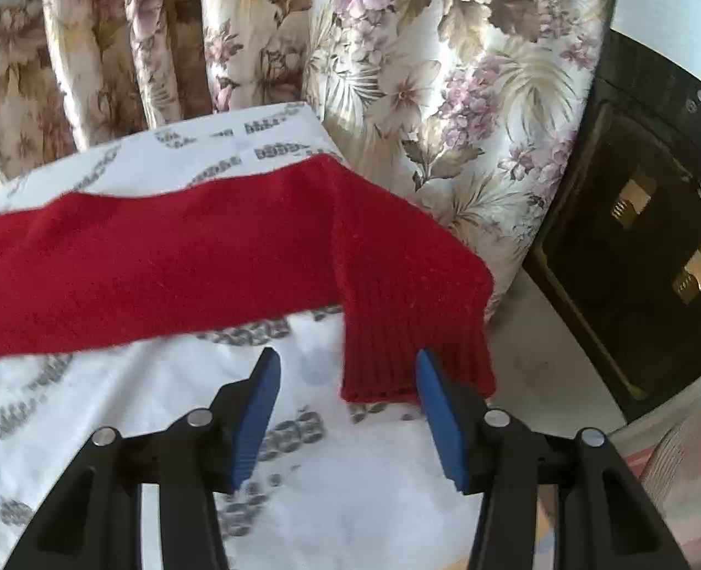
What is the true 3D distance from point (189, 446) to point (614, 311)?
21.0 inches

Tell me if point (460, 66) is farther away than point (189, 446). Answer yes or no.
yes

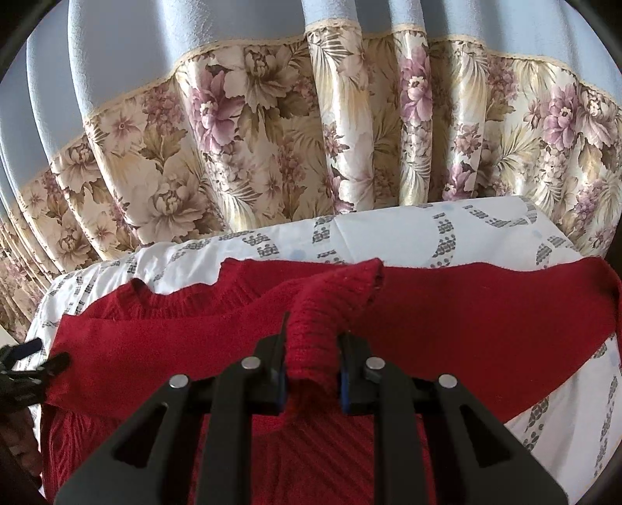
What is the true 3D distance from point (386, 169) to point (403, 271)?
12.9 inches

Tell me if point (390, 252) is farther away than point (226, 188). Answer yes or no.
no

